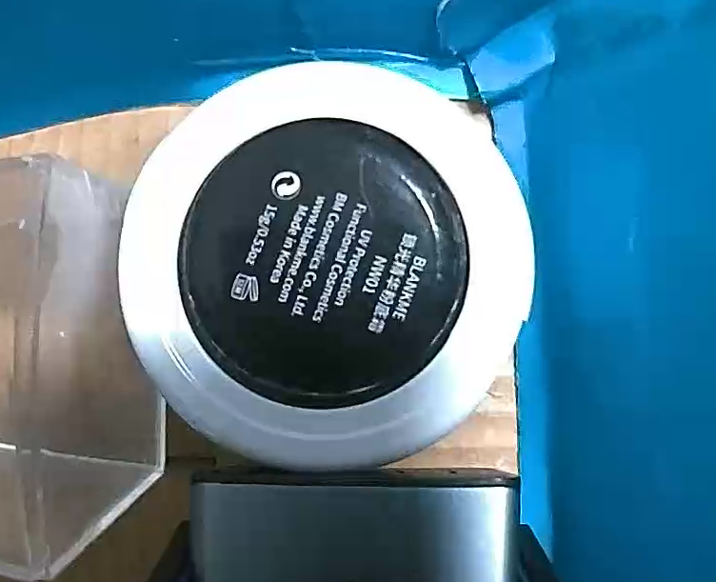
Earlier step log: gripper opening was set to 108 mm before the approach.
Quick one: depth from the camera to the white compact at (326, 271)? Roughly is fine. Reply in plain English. The picture puts the white compact at (326, 271) at a depth of 9 cm.
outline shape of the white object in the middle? Round, like a disc
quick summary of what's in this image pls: A round white cosmetics container with a printed black base sits above a grey and black gripper part, with a clear plastic box on the left and blue material around the top and right.
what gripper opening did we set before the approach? The gripper opening was set to 108 mm.
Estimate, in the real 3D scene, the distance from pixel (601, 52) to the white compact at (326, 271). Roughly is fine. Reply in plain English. Measured point to point, pixel (601, 52) and the white compact at (326, 271) are 7 cm apart.
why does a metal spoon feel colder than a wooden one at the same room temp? Metal conducts heat away from your hand faster than wood does.
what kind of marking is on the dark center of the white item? It has white printed product text with a couple of small packaging symbols.
